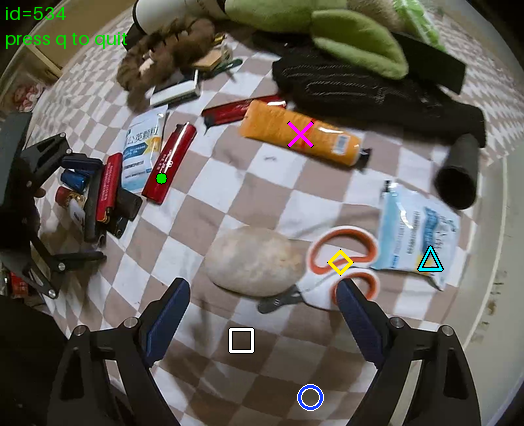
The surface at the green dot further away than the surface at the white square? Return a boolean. true
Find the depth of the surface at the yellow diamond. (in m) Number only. 0.135
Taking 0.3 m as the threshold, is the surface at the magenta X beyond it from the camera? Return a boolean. false
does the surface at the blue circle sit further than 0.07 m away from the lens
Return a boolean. true
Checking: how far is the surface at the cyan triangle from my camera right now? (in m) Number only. 0.117
